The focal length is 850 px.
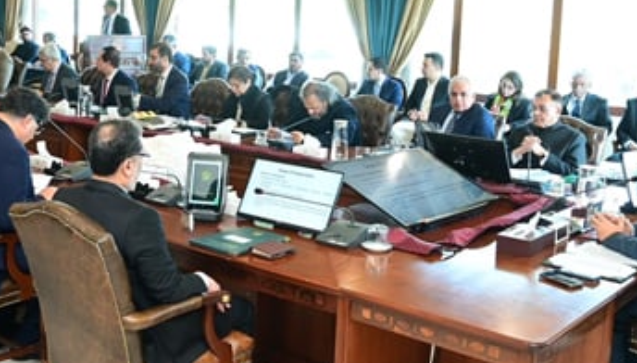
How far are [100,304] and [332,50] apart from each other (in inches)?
310

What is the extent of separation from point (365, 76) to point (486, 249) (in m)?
5.69

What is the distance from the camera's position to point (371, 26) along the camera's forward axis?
906 centimetres

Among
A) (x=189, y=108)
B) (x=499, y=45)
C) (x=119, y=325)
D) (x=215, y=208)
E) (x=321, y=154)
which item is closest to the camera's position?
(x=119, y=325)

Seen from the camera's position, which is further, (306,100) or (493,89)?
(493,89)

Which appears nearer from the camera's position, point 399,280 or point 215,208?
point 399,280

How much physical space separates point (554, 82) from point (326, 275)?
6.24 meters

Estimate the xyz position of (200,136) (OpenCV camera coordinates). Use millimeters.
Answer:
(-821, -316, 5890)

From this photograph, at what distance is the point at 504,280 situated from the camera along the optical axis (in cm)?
288

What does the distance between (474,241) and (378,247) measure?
46 centimetres

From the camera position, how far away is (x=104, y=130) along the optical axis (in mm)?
2751

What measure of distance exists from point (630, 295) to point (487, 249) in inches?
19.7

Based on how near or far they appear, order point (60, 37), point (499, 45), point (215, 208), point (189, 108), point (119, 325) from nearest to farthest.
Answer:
1. point (119, 325)
2. point (215, 208)
3. point (189, 108)
4. point (499, 45)
5. point (60, 37)

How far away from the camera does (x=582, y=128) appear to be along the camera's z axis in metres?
6.17

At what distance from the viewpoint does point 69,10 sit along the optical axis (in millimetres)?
12936

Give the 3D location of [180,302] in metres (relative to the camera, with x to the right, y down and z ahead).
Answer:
(-0.44, 0.38, 2.69)

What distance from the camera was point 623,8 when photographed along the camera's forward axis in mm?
8066

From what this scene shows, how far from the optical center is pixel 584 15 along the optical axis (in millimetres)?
8303

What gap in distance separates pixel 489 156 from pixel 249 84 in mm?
3151

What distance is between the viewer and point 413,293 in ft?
8.81

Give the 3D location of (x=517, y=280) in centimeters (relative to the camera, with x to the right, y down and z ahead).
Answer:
(64, 32, 289)

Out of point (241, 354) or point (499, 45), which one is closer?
point (241, 354)

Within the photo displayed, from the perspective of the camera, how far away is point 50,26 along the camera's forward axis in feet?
43.6
